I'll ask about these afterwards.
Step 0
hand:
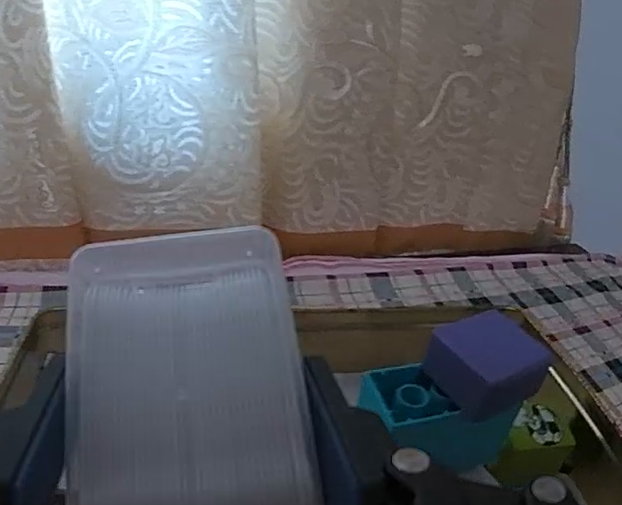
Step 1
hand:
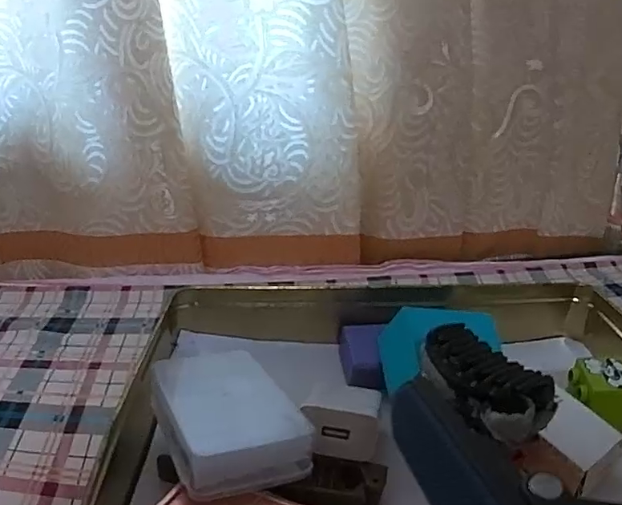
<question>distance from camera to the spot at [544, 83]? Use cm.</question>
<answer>The spot at [544, 83] is at a depth of 41.3 cm.</answer>
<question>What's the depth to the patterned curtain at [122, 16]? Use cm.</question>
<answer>From the viewpoint of this photo, the patterned curtain at [122, 16] is 31.7 cm away.</answer>
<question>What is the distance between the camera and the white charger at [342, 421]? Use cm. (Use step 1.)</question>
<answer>The depth of the white charger at [342, 421] is 20.3 cm.</answer>
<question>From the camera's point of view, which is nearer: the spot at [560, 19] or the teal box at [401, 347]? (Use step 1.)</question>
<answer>Looking at the spot at [560, 19] and the teal box at [401, 347], the camera sits closer to the teal box at [401, 347].</answer>
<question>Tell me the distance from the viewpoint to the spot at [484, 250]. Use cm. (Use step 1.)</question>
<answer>The distance between the camera and the spot at [484, 250] comes out to 48.3 cm.</answer>
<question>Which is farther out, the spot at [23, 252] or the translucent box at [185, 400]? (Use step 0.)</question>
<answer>Between the translucent box at [185, 400] and the spot at [23, 252], the one that lies farther from the camera is the spot at [23, 252].</answer>
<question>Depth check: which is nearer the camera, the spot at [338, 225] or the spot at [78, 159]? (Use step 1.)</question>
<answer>Of the spot at [338, 225] and the spot at [78, 159], the lower depth value goes to the spot at [78, 159].</answer>
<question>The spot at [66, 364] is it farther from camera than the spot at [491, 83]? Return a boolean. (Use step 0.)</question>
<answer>false</answer>
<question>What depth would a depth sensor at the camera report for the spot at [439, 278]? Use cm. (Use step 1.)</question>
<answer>The camera is separated from the spot at [439, 278] by 42.8 cm.</answer>
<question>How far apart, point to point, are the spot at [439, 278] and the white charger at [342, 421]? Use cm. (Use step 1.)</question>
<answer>The 3D distance between the spot at [439, 278] and the white charger at [342, 421] comes to 25.1 cm.</answer>
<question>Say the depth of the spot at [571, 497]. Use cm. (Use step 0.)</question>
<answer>The distance from the camera to the spot at [571, 497] is 7.3 cm.</answer>
